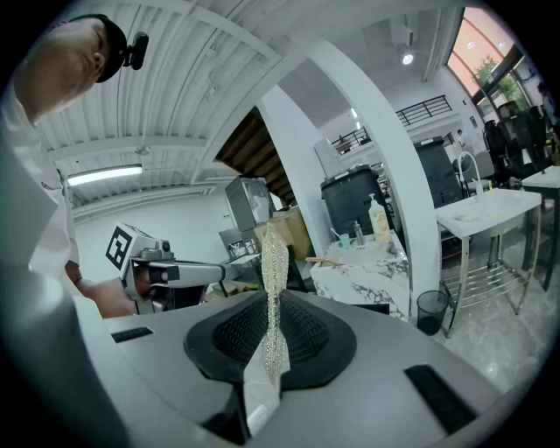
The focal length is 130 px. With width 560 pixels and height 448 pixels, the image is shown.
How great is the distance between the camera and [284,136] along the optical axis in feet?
4.74

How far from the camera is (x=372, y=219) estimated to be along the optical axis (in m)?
0.73

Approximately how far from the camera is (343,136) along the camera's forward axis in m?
5.12

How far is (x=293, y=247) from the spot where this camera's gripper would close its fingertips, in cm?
123.7

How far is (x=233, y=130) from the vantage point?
68.64 inches

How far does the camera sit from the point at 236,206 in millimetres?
2156

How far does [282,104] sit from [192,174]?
227.5cm

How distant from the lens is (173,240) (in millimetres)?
2612

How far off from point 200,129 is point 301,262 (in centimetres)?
252.0

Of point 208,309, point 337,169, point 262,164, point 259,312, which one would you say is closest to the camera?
point 208,309

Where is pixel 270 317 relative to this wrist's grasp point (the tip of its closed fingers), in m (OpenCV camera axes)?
(0.001, 0.026, -0.008)

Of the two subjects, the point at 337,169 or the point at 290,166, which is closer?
the point at 290,166

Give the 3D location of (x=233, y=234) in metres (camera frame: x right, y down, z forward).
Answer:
(-1.093, 0.245, 3.133)

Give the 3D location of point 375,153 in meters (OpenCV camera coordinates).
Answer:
(3.977, -2.871, 4.302)

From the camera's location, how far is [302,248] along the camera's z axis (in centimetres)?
133.2

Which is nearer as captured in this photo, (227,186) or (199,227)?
(227,186)

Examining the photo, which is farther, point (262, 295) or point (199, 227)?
point (199, 227)

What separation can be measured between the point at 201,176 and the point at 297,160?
2.36 meters

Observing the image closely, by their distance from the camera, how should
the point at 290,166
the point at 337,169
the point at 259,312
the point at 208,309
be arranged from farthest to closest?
the point at 337,169
the point at 290,166
the point at 259,312
the point at 208,309

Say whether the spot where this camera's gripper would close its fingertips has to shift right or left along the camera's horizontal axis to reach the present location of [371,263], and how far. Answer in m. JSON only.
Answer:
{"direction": "right", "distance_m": 0.405}

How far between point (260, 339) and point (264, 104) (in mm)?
2044

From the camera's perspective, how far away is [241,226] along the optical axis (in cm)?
219.6

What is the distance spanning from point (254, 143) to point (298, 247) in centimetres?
205.1

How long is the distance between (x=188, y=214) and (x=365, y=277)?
3672 mm

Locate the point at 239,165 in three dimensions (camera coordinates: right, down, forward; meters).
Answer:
(-0.850, -1.281, 2.716)

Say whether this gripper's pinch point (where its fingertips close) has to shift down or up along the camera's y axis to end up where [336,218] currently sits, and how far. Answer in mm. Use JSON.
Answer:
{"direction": "up", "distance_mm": 111}

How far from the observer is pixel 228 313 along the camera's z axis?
0.07 m
